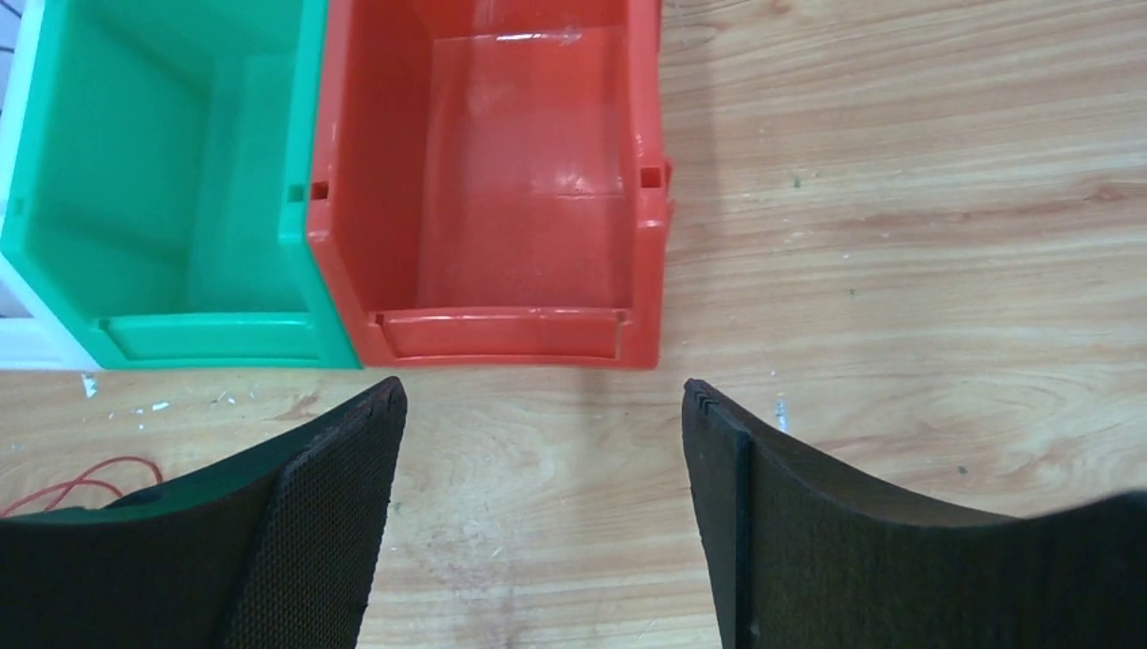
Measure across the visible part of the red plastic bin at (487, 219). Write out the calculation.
True size ≈ 12.2 cm
Edge pixels: (313, 183), (668, 183)
Apparent size = 668 - 313 = 355 px
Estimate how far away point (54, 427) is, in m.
0.287
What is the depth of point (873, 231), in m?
0.250
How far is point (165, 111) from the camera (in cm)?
27.5
